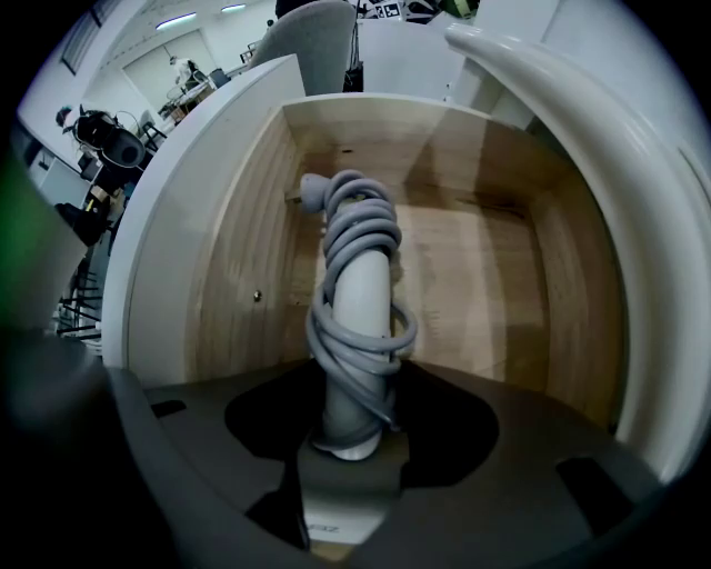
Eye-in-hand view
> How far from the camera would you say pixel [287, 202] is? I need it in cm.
11.3 cm
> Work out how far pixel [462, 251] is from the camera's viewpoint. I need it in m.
0.131 m
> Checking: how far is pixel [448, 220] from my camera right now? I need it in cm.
13.7 cm
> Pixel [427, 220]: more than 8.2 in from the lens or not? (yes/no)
no
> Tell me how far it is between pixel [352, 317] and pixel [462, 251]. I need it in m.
0.113 m
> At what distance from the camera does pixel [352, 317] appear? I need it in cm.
8.1 cm
